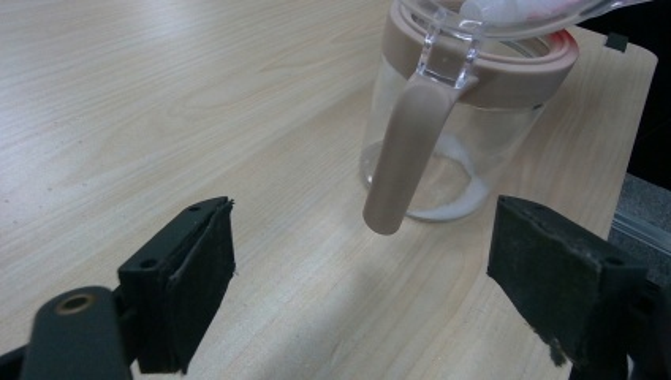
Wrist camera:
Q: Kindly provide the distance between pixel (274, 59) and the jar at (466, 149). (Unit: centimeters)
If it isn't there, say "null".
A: The distance is about 20.0 centimeters.
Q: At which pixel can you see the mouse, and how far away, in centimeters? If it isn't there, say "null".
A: null
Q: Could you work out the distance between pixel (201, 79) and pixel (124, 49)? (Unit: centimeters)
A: 7.8 centimeters
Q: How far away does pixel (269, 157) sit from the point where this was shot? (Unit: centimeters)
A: Its depth is about 20.7 centimeters.
